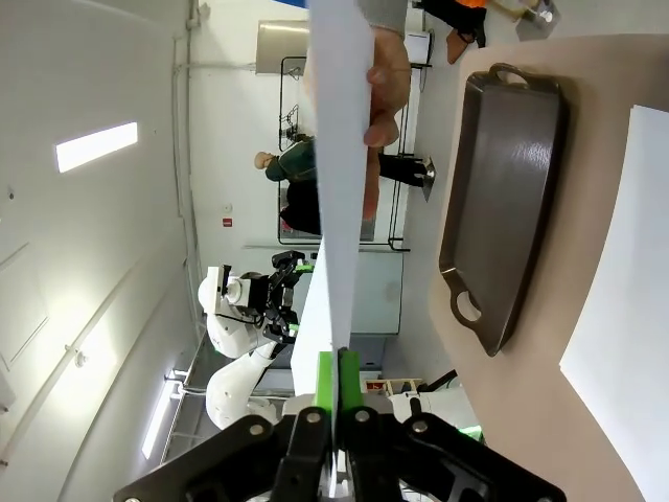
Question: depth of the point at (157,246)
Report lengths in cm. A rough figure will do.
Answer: 340 cm

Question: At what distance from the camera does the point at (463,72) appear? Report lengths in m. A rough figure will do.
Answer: 0.64 m

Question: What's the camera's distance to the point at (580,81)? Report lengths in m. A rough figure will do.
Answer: 0.32 m

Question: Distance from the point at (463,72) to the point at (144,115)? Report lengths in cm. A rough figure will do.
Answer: 316 cm

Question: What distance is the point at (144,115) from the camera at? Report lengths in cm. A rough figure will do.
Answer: 293 cm

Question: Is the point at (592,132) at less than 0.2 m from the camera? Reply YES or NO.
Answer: NO

